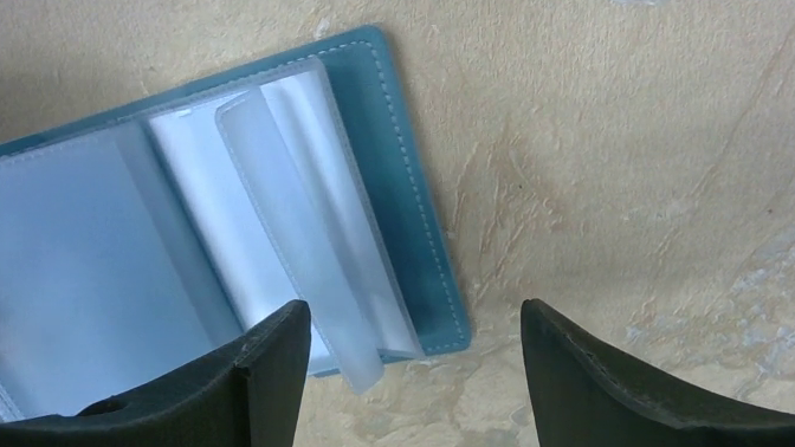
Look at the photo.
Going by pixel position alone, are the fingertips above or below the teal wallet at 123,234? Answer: In the picture, the fingertips are below the teal wallet at 123,234.
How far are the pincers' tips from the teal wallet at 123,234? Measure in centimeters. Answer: Measured at the fingertips, my distance to the teal wallet at 123,234 is 9.8 cm.
